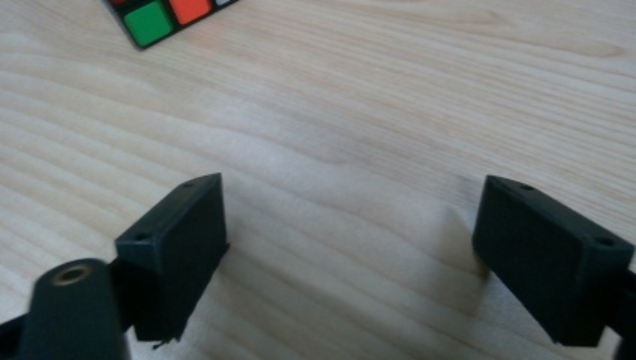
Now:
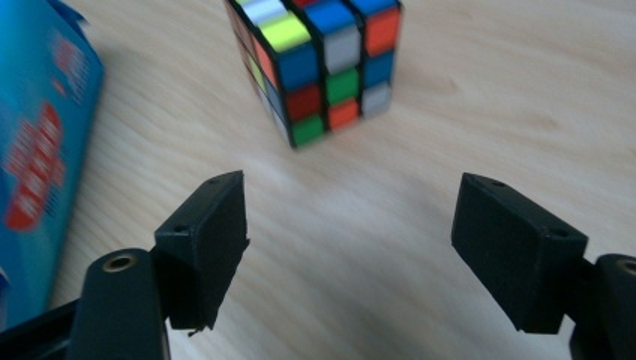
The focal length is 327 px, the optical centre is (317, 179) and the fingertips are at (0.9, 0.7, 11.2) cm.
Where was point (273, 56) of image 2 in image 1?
out of view
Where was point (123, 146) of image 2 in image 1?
out of view
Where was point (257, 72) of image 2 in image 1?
out of view
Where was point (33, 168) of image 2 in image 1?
out of view
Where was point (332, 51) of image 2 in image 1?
out of view
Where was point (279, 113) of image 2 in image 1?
[109, 8]
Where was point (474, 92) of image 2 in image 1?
out of view
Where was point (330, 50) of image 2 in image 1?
out of view
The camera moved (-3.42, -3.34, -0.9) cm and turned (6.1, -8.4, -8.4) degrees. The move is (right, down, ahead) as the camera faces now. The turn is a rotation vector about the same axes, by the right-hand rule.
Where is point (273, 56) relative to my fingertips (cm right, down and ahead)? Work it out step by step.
Same point in image 1: out of view, so can't triangulate
Depth ≈ 11.8 cm
Right of the camera = (x - centre x) * depth / focal length = (273 - 317) * 11.8 / 327 = -1.6 cm
Down from the camera = (y - centre y) * depth / focal length = (56 - 179) * 11.8 / 327 = -4.4 cm
From the fingertips = (right, down, depth) - fingertips = (-1.6, -4.4, 11.8) - (0.9, 0.7, 11.2) = (-2.5, -5.1, 0.6) cm
Between the fingers? no
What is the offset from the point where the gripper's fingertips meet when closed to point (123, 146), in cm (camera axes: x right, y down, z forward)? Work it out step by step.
Same point in image 1: out of view, so can't triangulate
Depth ≈ 16.9 cm
Right of the camera = (x - centre x) * depth / focal length = (123 - 317) * 16.9 / 327 = -10.0 cm
Down from the camera = (y - centre y) * depth / focal length = (146 - 179) * 16.9 / 327 = -1.7 cm
From the fingertips = (right, down, depth) - fingertips = (-10.0, -1.7, 16.9) - (0.9, 0.7, 11.2) = (-10.9, -2.4, 5.7) cm
Between the fingers? no
